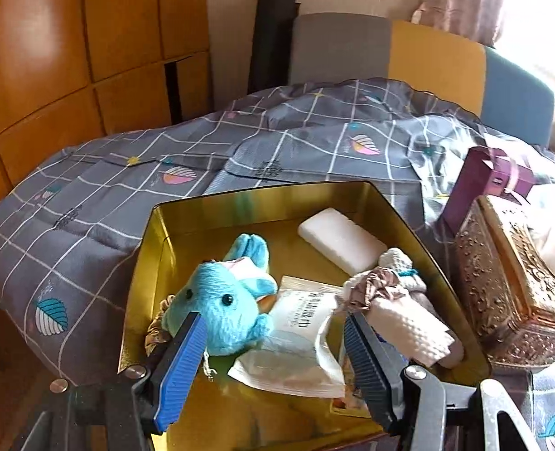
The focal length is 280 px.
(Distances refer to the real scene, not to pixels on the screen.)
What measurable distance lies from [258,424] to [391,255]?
19.2 cm

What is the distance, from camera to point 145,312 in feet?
0.79

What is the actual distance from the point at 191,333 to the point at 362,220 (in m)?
0.31

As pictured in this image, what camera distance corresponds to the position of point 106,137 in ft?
2.29

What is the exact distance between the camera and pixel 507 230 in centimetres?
20.0

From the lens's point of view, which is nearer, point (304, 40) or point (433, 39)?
point (433, 39)

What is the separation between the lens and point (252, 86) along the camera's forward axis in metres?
1.15

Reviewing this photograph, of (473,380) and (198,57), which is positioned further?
(198,57)

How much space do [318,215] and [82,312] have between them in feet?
1.03

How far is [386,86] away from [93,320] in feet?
3.35

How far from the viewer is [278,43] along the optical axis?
100.3cm

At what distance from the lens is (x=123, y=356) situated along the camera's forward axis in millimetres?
174

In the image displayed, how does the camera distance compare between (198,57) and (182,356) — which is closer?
(182,356)

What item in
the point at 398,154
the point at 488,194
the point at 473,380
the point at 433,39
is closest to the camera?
the point at 473,380

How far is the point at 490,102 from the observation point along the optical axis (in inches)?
29.47

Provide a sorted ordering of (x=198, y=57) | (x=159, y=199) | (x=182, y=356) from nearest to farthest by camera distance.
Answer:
(x=182, y=356)
(x=159, y=199)
(x=198, y=57)

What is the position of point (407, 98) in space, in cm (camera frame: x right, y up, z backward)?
(46.9, 46.4, -85.2)

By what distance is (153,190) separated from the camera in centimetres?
44.8

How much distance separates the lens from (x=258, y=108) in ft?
2.62

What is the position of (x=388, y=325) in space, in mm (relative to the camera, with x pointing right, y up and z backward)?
(77, -69, -173)

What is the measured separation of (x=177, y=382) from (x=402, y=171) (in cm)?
51.9

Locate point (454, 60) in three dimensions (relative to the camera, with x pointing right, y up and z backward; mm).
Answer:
(660, 628, -750)

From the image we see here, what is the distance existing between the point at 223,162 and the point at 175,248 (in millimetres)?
205
